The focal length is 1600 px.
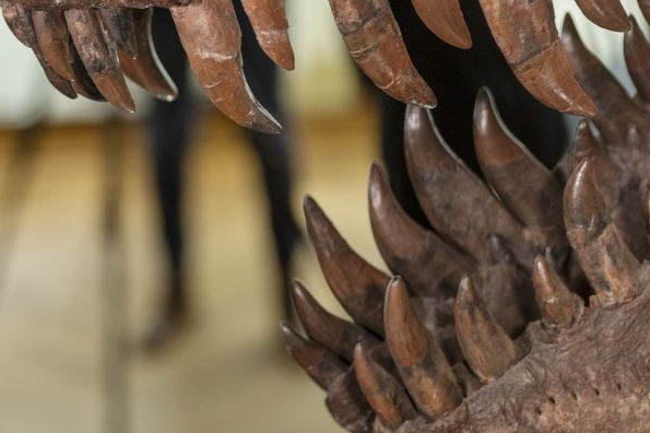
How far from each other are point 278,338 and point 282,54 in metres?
3.90

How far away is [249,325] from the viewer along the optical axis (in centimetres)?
501

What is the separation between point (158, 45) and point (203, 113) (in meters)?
2.91

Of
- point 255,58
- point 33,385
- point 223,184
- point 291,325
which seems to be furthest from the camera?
point 223,184

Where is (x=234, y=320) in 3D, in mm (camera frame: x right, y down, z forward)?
(-286, 329, 5050)

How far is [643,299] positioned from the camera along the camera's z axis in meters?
1.10

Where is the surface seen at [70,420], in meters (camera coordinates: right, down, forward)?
(-0.70, 0.56, 4.42)

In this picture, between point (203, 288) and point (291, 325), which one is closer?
point (291, 325)

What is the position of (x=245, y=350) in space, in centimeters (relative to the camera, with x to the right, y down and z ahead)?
(-24, 40, 480)

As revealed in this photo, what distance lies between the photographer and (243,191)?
6.42 meters

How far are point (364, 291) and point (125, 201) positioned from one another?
16.7 feet

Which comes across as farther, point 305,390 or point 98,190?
point 98,190

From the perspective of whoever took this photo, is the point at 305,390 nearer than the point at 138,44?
No

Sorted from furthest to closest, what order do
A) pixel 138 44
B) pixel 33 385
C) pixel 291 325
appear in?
1. pixel 33 385
2. pixel 291 325
3. pixel 138 44

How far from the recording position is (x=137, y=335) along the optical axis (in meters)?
4.96

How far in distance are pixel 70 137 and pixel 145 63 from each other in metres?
6.18

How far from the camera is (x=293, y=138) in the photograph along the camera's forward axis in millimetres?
4760

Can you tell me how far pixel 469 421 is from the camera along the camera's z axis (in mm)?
1100

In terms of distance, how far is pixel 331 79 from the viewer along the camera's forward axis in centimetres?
697

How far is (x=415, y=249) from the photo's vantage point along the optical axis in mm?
1251

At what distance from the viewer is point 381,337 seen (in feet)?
4.01

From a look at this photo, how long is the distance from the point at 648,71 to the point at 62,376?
3632 mm
